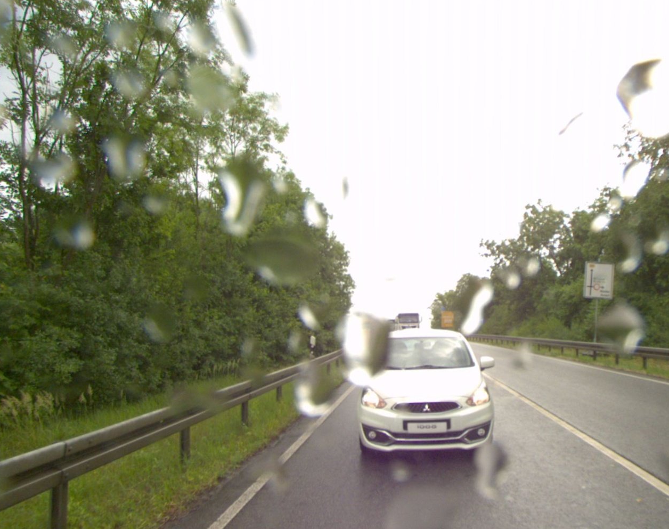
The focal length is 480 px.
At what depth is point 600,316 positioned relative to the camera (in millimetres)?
22816

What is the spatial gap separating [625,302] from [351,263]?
33.2 metres

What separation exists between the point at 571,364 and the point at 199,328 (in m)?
13.0

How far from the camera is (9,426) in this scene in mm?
6917

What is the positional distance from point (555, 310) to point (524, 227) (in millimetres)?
11886

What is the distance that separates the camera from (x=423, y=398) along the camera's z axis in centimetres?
564

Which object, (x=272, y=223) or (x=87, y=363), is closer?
(x=87, y=363)

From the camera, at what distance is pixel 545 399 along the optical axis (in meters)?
9.53

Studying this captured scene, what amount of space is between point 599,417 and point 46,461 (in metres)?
8.36

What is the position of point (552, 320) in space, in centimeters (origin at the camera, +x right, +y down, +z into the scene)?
(1362, 345, 2822)

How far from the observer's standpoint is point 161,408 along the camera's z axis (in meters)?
10.9

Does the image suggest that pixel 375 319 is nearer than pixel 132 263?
No

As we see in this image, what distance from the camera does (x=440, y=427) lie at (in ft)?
17.7

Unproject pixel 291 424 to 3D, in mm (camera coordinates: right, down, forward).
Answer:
(-666, 2645, 7914)

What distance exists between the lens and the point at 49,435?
7.53 m

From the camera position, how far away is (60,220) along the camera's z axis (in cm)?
1190

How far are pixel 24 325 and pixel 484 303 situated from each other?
5740 centimetres

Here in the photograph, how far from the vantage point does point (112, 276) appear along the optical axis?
12.0m

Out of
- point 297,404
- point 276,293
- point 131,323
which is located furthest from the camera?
point 276,293

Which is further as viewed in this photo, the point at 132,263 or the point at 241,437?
the point at 132,263

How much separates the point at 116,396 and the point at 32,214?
14.2 ft

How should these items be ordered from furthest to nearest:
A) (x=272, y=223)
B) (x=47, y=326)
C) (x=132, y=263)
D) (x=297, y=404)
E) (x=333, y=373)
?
(x=272, y=223) → (x=333, y=373) → (x=132, y=263) → (x=297, y=404) → (x=47, y=326)

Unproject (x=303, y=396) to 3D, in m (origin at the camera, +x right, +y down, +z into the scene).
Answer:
(-0.63, 2.99, 10.90)
